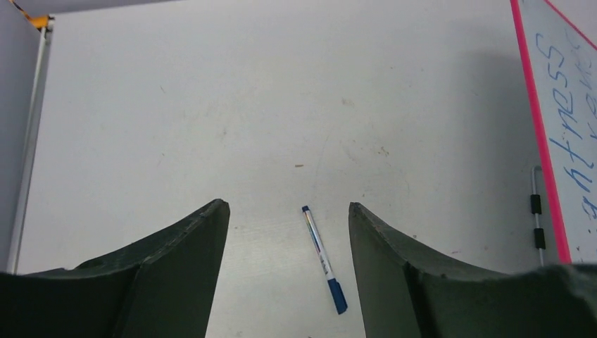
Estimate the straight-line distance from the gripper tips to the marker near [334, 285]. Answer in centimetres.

27.0

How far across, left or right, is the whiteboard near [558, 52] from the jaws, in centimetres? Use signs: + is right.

31.0

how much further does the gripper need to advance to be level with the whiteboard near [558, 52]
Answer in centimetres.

25.6

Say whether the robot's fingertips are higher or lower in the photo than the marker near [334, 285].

higher

